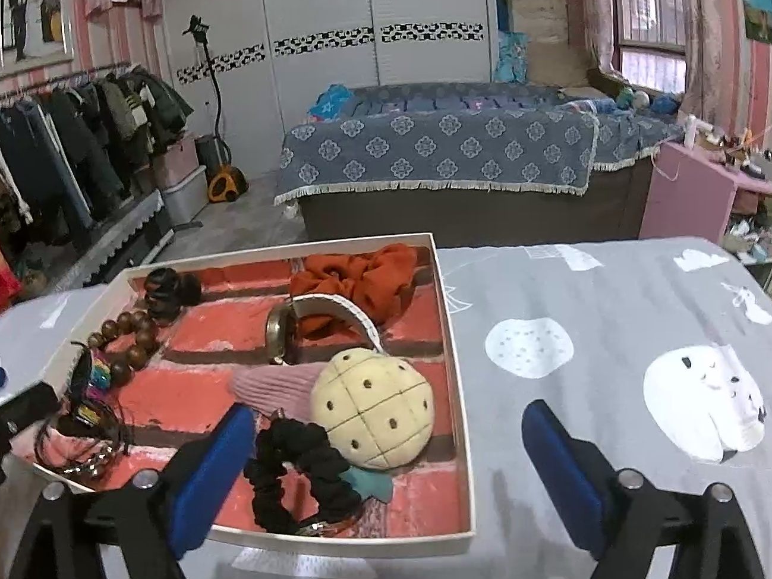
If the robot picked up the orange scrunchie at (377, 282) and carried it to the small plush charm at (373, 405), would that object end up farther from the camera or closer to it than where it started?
closer

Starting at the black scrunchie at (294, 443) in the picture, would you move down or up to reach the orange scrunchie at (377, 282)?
up

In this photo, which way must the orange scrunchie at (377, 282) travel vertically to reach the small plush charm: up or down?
down

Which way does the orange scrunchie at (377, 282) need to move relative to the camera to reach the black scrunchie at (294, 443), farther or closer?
closer

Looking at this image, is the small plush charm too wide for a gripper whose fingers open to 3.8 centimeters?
yes

